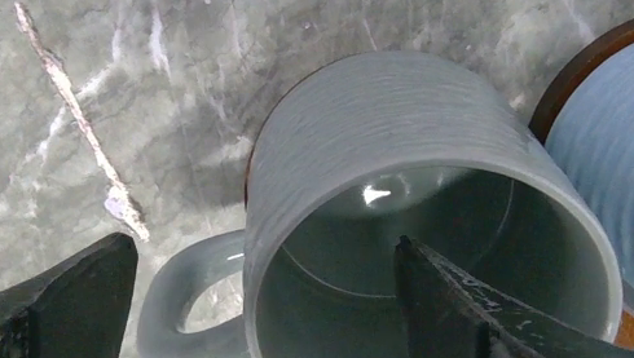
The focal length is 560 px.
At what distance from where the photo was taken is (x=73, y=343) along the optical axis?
104 millimetres

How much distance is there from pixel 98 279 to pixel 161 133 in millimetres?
111

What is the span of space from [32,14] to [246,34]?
0.081 m

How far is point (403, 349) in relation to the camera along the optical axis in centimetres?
19.6

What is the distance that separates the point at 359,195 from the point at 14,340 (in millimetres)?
154

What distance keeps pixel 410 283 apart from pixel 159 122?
5.05 inches

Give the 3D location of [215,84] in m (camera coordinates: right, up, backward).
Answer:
(-0.039, 0.036, -0.213)

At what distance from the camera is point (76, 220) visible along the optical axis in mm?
232

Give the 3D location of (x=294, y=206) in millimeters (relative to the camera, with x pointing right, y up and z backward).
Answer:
(-5, -6, -129)

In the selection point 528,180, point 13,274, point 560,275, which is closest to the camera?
point 528,180

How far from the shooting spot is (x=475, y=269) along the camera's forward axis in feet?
0.710

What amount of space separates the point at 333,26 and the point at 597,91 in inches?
3.63

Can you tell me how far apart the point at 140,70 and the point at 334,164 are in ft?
0.372

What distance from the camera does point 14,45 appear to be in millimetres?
208

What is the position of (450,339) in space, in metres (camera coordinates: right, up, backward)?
(0.024, -0.029, -0.102)

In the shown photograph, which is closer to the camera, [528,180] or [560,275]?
[528,180]

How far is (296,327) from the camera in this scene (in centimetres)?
17.6

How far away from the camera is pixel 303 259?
22.0cm

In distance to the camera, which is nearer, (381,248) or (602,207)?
(602,207)

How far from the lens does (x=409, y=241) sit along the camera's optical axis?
14.0 centimetres

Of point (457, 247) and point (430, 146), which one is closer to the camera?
point (430, 146)

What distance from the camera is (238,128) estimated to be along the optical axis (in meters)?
0.219

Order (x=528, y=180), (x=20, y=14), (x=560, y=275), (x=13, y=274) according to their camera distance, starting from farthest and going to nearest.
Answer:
(x=13, y=274) > (x=20, y=14) > (x=560, y=275) > (x=528, y=180)
